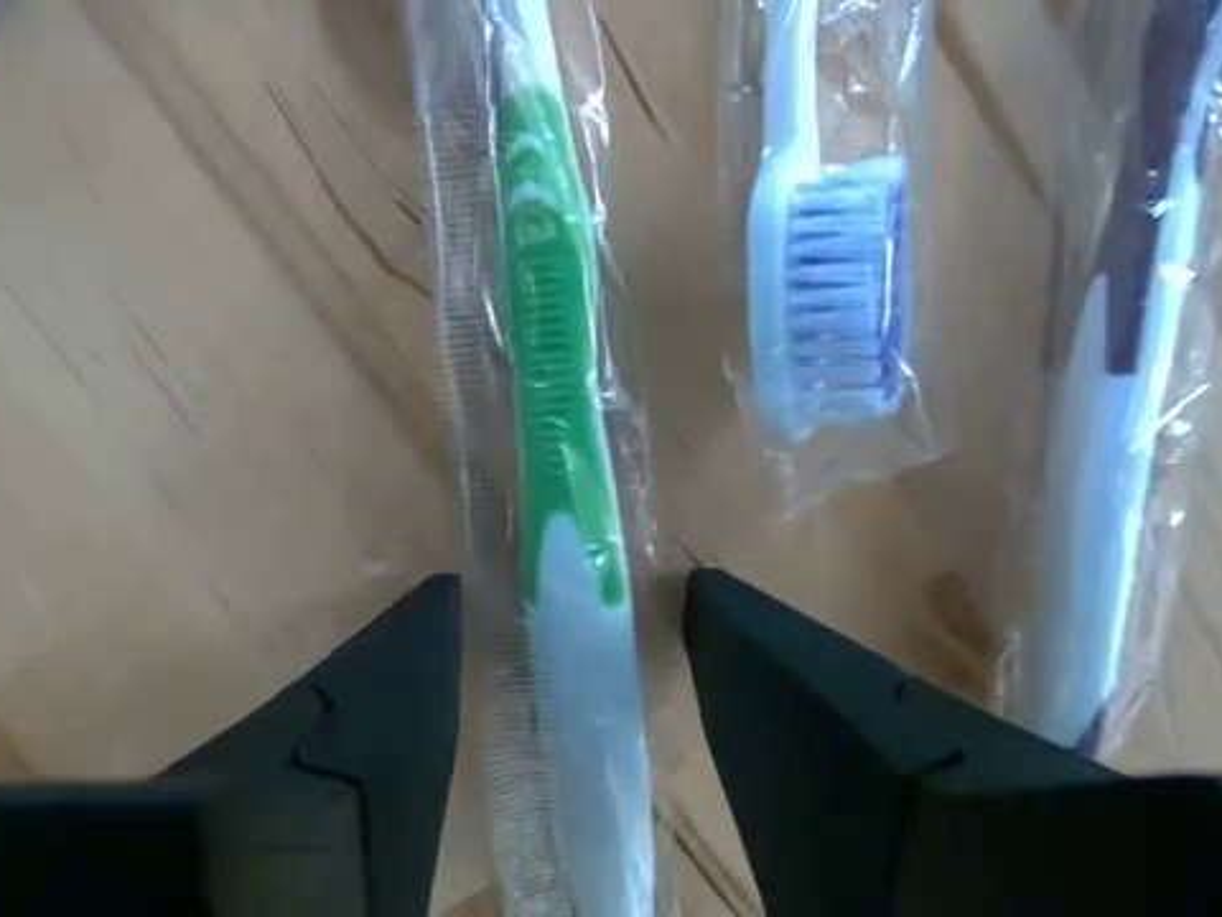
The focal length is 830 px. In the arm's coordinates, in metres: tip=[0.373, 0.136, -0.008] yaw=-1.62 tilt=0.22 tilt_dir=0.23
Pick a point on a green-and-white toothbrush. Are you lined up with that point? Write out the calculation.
Green-and-white toothbrush: pixel (551, 513)
Spot straight below the gripper: (589, 599)
Gap right in the image ≈ -0.006 m
Gap up in the image ≈ 0.016 m
Image right, in the arm's axes = (cos(yaw), sin(yaw)) = (cos(-1.62), sin(-1.62)) = (-0.049, -0.999)
Image up, in the arm's axes = (-sin(yaw), cos(yaw)) = (0.999, -0.049)
Move = gap right × image right + gap up × image up = -0.006 × (-0.049, -0.999) + 0.016 × (0.999, -0.049) = (0.016, 0.005) m
Target = tip + move = (0.373, 0.136) + (0.016, 0.005) = (0.389, 0.141) m
Distance to move = √(0.016² + 0.005²) = 0.017 m
Lined up (within 0.02 m)? 0.017 < 0.02, so yes
